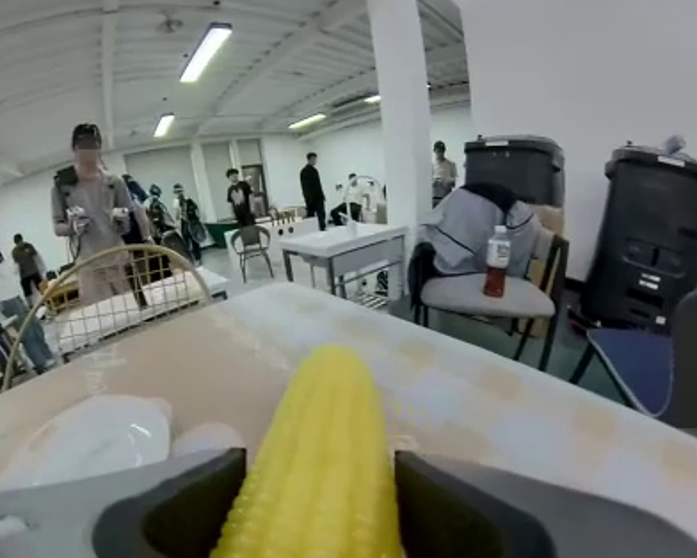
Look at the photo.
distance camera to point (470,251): 1.08 m
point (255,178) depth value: 5.17 m
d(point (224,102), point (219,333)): 4.78 m
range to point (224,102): 3.65 m
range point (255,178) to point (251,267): 2.40 m
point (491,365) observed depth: 0.20 m
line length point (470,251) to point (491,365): 0.98 m
